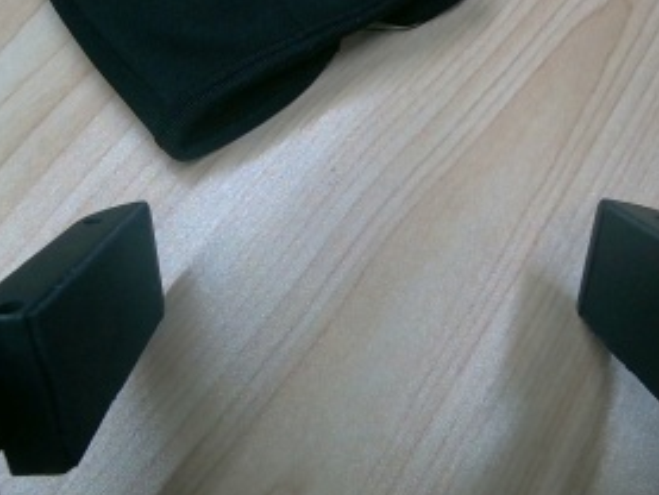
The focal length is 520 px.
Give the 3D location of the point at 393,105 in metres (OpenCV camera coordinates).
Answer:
(0.015, -0.033, 0.120)

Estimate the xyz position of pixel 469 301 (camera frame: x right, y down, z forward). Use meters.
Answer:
(0.028, 0.011, 0.102)

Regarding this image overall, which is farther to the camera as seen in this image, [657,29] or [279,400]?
[657,29]

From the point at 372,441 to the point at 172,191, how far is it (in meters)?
0.066

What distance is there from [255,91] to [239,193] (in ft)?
0.082

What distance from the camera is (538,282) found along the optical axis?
0.103 m

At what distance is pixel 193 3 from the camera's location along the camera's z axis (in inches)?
4.95

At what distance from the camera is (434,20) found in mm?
131

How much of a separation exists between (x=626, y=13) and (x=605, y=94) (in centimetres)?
3.0

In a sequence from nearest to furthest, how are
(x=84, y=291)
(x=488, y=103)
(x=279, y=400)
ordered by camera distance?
(x=84, y=291), (x=279, y=400), (x=488, y=103)

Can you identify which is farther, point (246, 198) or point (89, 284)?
point (246, 198)

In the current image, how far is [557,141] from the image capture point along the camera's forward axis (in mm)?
116

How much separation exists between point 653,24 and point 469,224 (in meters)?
0.079

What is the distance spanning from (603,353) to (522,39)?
0.079 m

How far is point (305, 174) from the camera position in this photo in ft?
0.372

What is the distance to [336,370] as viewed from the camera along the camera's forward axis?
97 millimetres

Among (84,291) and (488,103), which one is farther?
(488,103)

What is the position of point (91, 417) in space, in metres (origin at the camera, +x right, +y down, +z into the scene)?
(-0.032, 0.023, 0.070)

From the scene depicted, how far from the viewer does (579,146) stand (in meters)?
0.116

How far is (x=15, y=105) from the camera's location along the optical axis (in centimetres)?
12.1

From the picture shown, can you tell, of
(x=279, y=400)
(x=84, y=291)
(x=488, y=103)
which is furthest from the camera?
(x=488, y=103)

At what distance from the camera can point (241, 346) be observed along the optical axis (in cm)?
9.9
